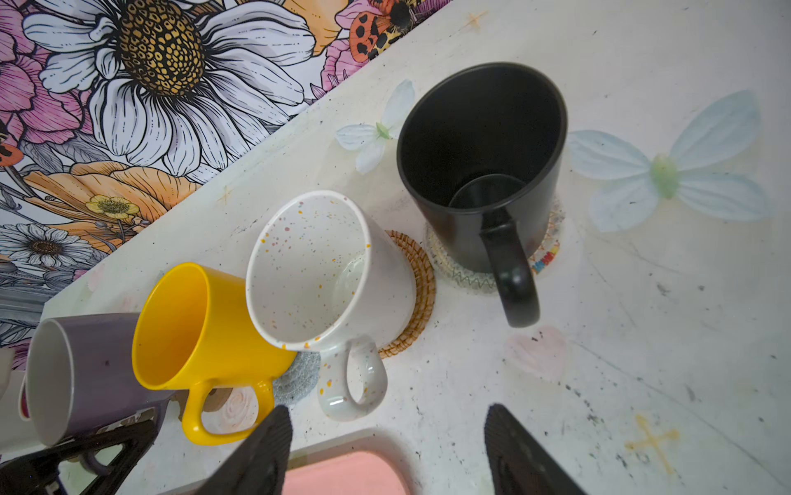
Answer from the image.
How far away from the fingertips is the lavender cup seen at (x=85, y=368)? About 9.8 in
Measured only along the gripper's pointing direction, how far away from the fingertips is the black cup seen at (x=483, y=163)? About 5.8 in
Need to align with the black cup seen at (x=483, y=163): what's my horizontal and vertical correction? 2.8 in to the right / 2.2 in up
